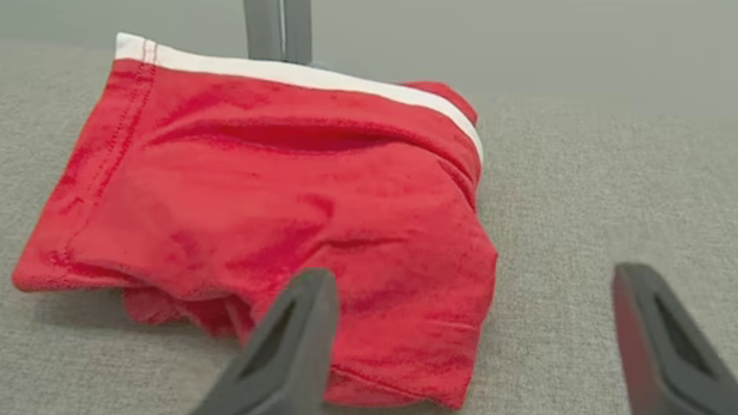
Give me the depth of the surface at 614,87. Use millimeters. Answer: roughly 768 mm
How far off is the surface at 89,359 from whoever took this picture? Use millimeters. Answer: roughly 244 mm
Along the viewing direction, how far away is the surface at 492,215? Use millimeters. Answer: roughly 322 mm
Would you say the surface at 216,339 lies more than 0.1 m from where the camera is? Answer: yes
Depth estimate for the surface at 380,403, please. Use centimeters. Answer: roughly 21.7 cm
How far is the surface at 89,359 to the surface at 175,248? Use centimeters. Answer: roughly 5.0 cm
